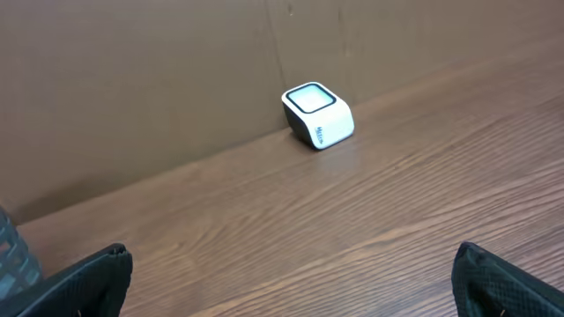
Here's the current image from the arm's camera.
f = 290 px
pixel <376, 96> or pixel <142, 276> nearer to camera Pixel <142, 276>.
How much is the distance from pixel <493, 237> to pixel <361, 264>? ~12.9 cm.
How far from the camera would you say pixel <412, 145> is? ~44.6 cm.
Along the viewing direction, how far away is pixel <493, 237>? ~27.4 cm.
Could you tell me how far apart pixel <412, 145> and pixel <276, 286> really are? ~30.1 cm.
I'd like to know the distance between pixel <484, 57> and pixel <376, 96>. ~28.8 cm.
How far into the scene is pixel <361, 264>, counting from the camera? ~28.8 cm.
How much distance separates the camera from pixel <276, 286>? ~29.3 cm.
